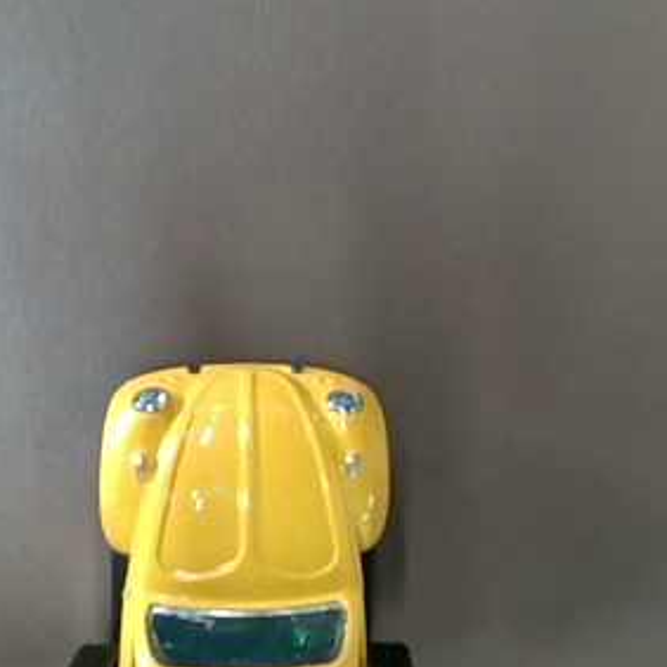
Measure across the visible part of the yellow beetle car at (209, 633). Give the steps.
Actual size ~ 3.6 cm
Edges: (119, 633), (365, 633)
Size in the image = 365 - 119 = 246 px
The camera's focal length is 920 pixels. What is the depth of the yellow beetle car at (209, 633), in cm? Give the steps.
Depth = focal length * actual size / size in the image = 920 * 3.6 / 246 = 13.5 cm
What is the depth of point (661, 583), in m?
0.176
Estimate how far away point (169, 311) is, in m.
0.162
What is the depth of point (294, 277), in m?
0.163
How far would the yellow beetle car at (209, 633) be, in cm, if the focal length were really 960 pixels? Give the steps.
Depth = focal length * actual size / size in the image = 960 * 3.6 / 246 = 14.0 cm
